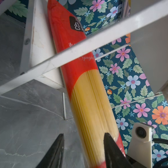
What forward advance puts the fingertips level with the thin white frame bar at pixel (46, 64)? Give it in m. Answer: About 0.017 meters.
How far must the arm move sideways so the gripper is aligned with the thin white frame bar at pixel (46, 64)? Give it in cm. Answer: Left: 3.2 centimeters.
